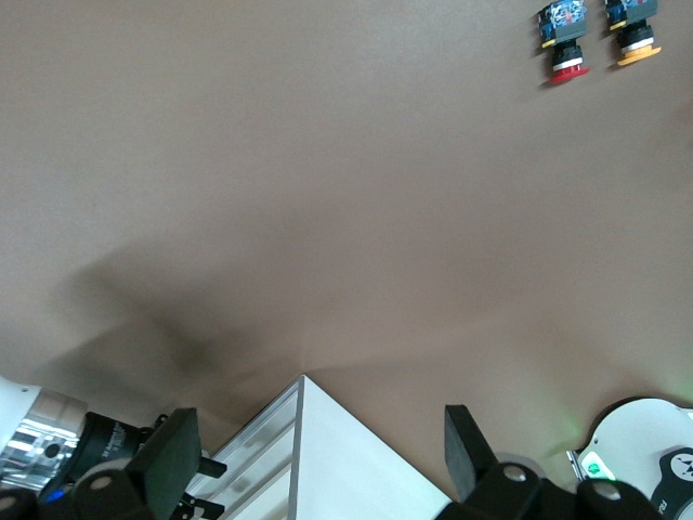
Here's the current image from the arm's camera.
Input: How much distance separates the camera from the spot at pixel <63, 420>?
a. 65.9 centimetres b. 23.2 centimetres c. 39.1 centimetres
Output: c
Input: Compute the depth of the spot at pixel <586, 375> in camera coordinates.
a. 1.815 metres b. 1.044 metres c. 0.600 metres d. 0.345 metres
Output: c
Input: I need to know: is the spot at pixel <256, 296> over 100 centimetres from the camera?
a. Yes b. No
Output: b
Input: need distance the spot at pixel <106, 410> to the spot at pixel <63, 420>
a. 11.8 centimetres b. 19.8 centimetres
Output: b
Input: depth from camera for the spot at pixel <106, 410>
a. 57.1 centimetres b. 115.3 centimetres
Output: a
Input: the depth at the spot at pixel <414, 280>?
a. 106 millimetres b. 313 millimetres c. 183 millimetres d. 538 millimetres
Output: d
